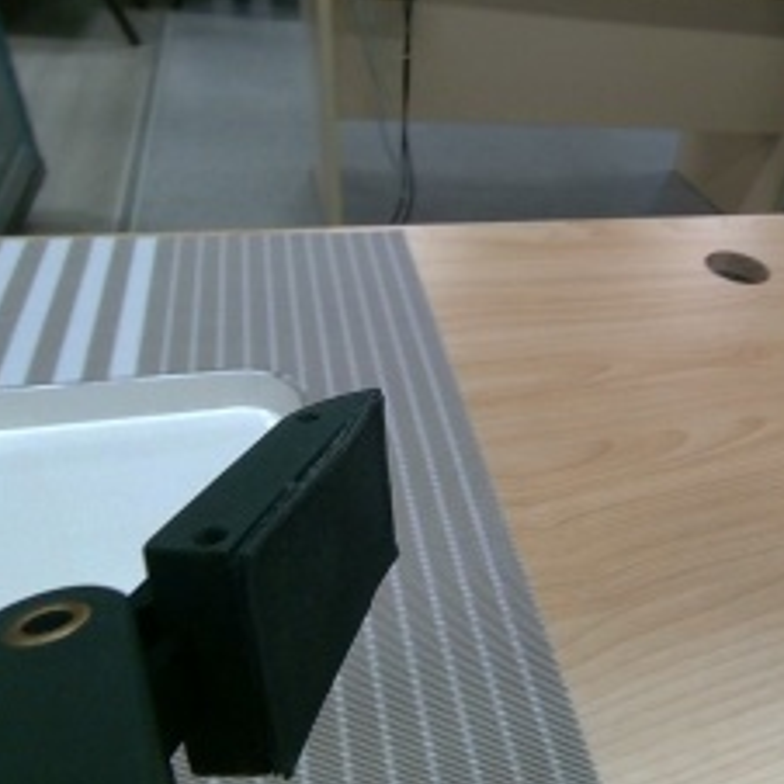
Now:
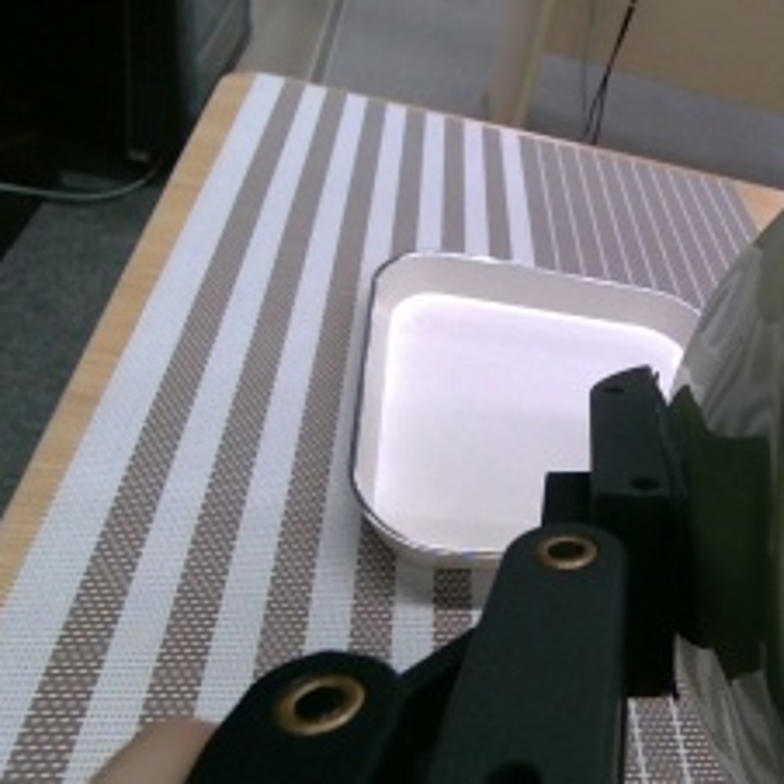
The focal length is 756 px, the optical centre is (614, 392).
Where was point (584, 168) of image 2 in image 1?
[227, 255]
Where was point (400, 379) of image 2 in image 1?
out of view
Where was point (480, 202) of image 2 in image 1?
[88, 321]
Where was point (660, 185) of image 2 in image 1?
[314, 253]
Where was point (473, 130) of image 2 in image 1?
[104, 245]
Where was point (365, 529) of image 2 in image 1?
out of view
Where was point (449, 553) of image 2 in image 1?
out of view
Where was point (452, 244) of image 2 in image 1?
[39, 375]
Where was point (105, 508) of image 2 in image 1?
out of view
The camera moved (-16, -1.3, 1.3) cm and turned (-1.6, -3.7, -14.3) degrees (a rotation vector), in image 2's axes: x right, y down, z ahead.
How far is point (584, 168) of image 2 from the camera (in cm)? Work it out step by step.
Match in image 1: (227, 255)
Lens distortion: small
Corrected for the turn = (227, 255) rotated by (1.6, 3.7, 14.3) degrees = (331, 154)
Parallax in x = 331 − 584 = -253 px
Pixels from centre = 331 − 614 = -283 px
Depth = (focal length × move right − pixels from centre × move ahead) / parallax = (756 × (-16) − (-283) × 1.3) / (-253) = (-12096 − (-367.9)) / (-253) = -11728.1 / (-253) = 46.4 cm
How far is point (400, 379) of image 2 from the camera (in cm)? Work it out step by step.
Match in image 1: out of view, so can't triangulate
Depth ≈ 27.9 cm
